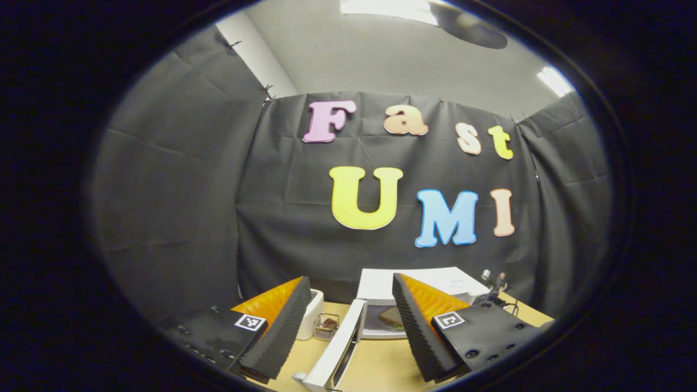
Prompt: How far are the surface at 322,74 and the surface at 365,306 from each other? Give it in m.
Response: 2.811 m

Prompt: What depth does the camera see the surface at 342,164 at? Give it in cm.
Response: 87.2 cm

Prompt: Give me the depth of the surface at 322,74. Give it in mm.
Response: 1855 mm

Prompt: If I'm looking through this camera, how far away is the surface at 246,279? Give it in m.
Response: 0.779 m

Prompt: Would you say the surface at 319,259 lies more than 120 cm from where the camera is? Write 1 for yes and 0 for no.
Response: 0

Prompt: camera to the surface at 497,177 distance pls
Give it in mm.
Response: 779 mm

